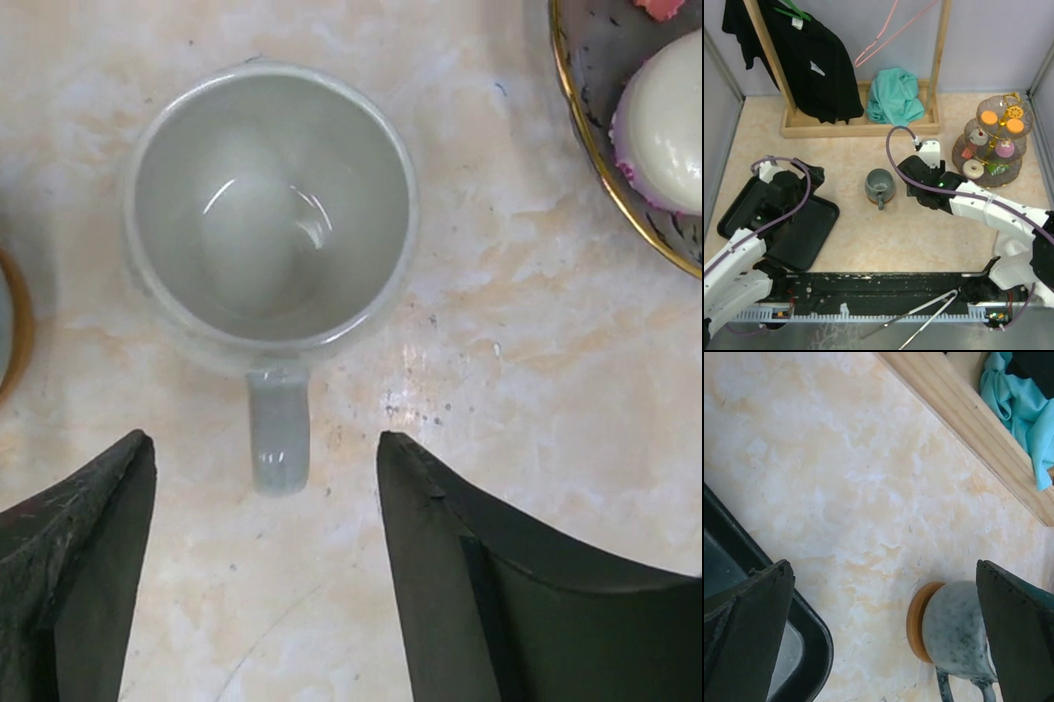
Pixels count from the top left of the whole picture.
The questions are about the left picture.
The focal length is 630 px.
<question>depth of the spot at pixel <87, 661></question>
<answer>Approximately 89 millimetres.</answer>
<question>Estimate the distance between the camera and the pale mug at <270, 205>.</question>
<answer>Looks like 257 millimetres.</answer>
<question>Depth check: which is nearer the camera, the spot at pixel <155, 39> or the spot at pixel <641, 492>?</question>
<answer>The spot at pixel <155, 39> is nearer.</answer>
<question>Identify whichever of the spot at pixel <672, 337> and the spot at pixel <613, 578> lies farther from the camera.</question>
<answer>The more distant is the spot at pixel <672, 337>.</answer>
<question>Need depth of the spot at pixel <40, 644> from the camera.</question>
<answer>The camera is 71 millimetres from the spot at pixel <40, 644>.</answer>
